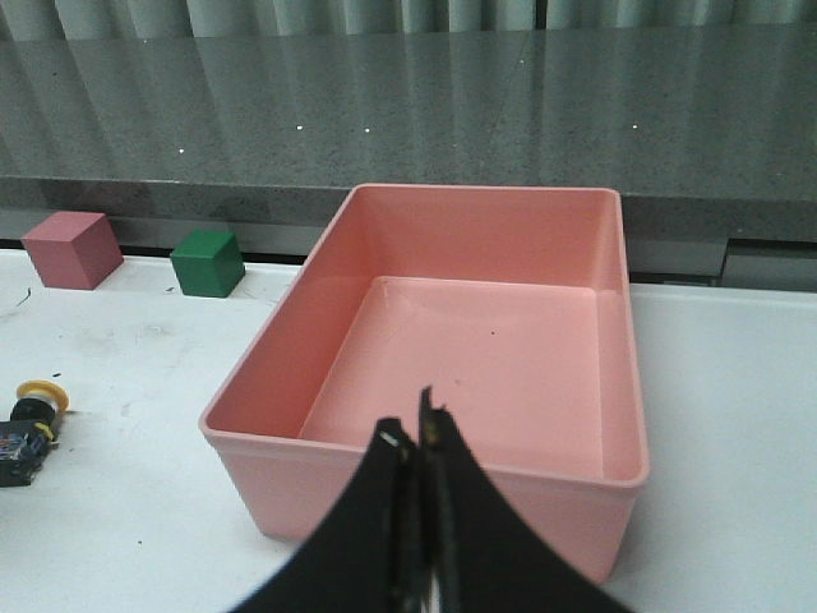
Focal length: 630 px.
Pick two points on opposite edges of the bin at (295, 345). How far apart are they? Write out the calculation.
Real size ≈ 23.6 cm
Opposite edges: (255, 339), (640, 390)
Apparent size = sqrt((640 - 255)^2 + (390 - 339)^2) = 388 px
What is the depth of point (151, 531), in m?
0.416
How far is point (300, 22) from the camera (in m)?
1.188
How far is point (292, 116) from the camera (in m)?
0.792
